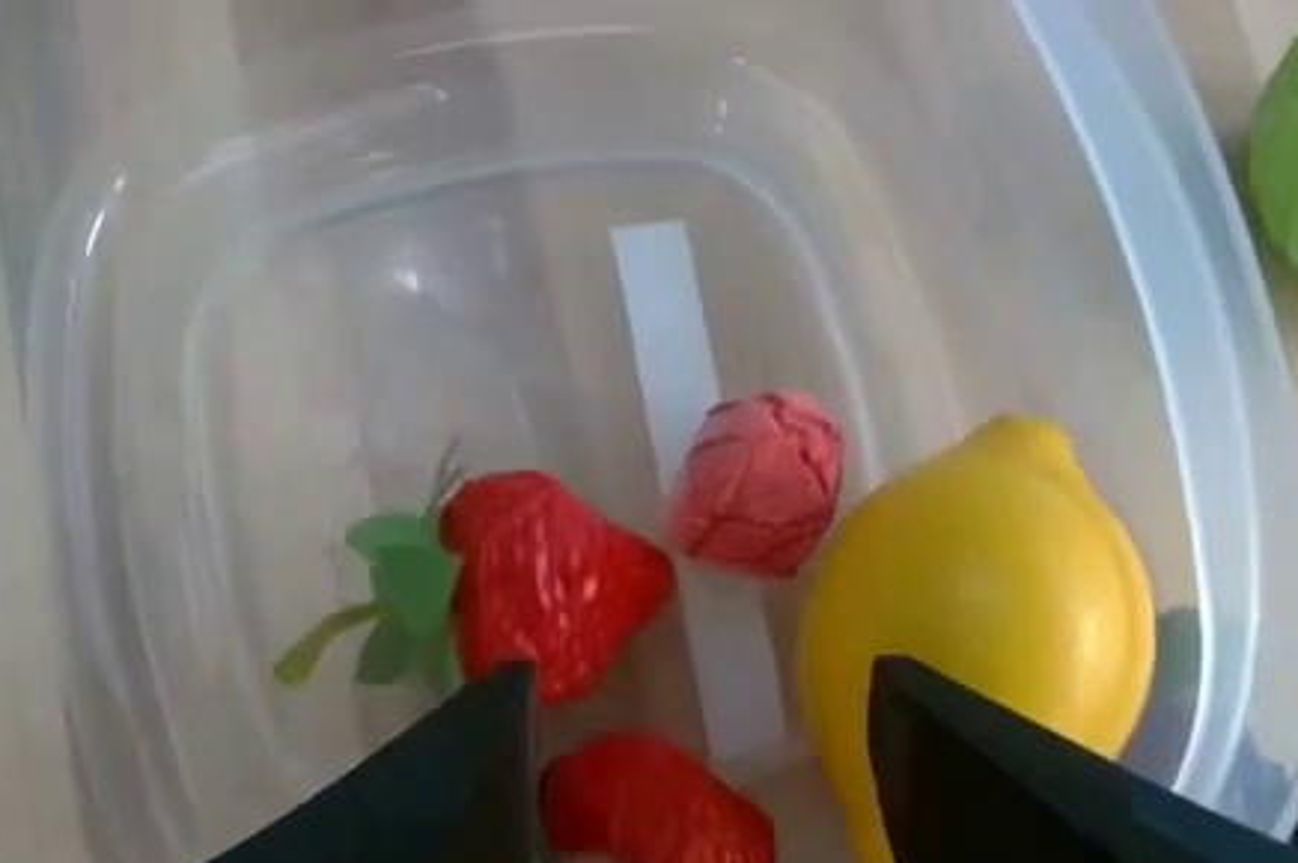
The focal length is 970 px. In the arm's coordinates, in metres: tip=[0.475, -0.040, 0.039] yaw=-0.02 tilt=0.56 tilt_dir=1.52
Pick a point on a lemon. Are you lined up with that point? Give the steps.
Lemon: at (980, 632)
Where the gripper would land: (689, 709)
Offset right in the picture ≈ 0.030 m
Offset up in the picture ≈ 0.008 m
Picture right, in the arm's axes = (cos(yaw), sin(yaw)) = (cos(-0.02), sin(-0.02)) = (1.000, -0.020)
Picture up, in the arm's axes = (-sin(yaw), cos(yaw)) = (0.020, 1.000)
Move = offset right · picture right + offset up · picture up = 0.030 · (1.000, -0.020) + 0.008 · (0.020, 1.000) = (0.030, 0.007) m
Target = tip + move = (0.475, -0.040) + (0.030, 0.007) = (0.505, -0.033) m
Length of the move = √(0.030² + 0.007²) = 0.031 m
Lined up (within 0.02 m)? 0.031 ≥ 0.02, so no
